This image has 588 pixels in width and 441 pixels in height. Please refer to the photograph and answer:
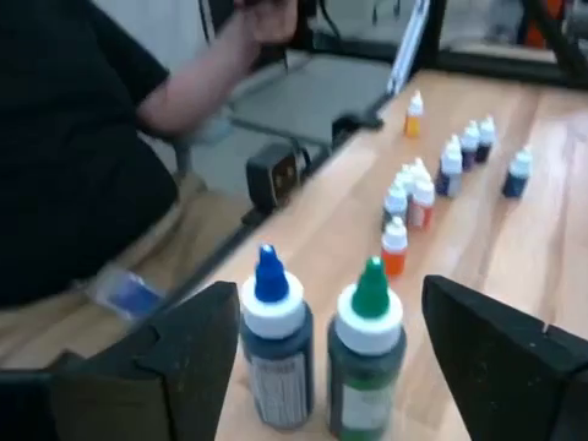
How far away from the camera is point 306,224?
0.356 m

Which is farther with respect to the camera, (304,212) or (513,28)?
(513,28)

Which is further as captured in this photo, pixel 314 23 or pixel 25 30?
pixel 314 23

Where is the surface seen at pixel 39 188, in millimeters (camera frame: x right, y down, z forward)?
(-345, -44, 536)

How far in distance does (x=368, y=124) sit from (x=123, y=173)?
401 mm

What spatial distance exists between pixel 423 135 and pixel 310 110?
2.080 meters

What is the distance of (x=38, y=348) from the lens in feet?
1.675

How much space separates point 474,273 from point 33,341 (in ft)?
1.773

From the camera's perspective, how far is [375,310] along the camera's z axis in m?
0.155

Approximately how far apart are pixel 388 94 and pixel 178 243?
1.381 feet

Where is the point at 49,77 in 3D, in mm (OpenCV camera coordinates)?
(-336, -196, 543)

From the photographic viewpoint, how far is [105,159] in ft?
2.021

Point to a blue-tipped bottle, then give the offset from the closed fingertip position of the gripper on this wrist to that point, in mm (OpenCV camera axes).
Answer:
(271, 333), offset (-20, 29, 59)

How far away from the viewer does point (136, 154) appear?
0.687 m

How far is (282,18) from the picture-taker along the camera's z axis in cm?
65.3

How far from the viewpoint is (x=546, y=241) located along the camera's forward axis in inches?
12.79

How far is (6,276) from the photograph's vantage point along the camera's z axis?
1.749 ft

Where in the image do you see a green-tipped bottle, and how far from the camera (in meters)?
(366, 349), 0.160 meters

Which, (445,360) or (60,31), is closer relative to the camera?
(445,360)
